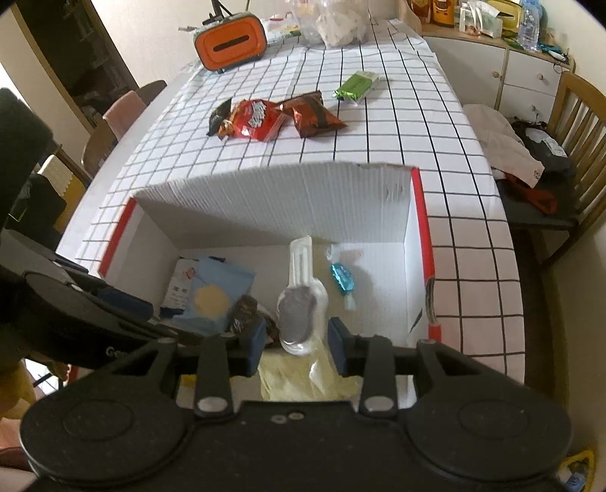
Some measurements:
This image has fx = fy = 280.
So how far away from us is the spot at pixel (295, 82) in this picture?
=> 0.516 meters
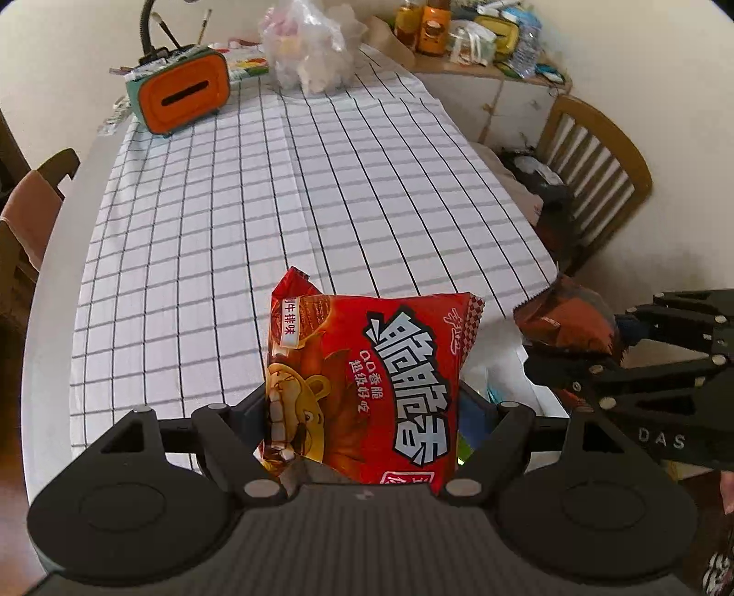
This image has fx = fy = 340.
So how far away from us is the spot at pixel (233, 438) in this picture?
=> 0.078 meters
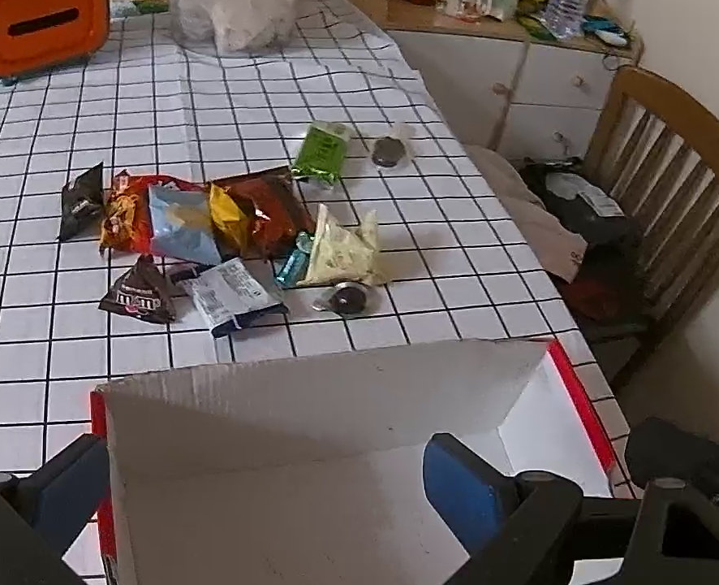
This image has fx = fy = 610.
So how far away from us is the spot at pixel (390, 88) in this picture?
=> 0.791 meters
